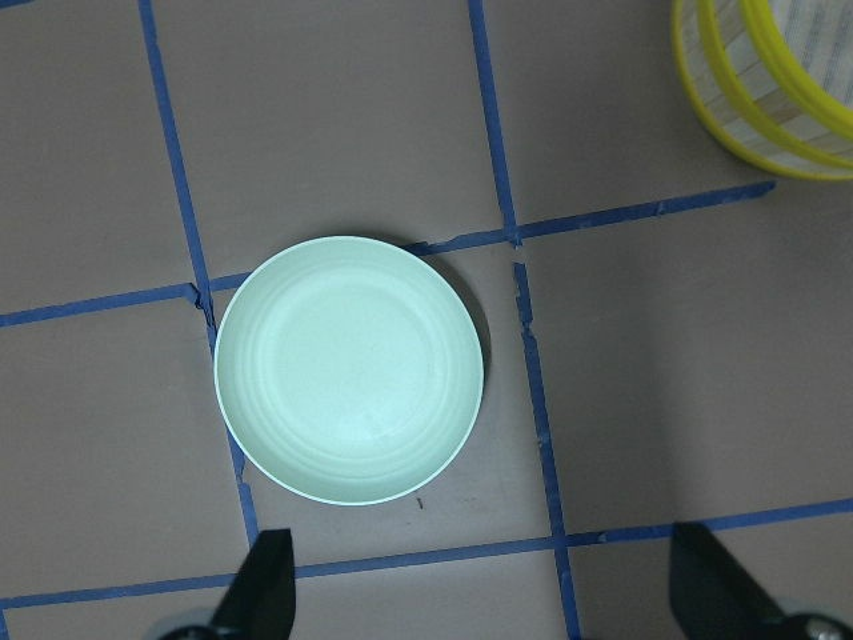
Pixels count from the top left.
Operator: The plate less wide than 83 mm? (Y/N)
Robot: N
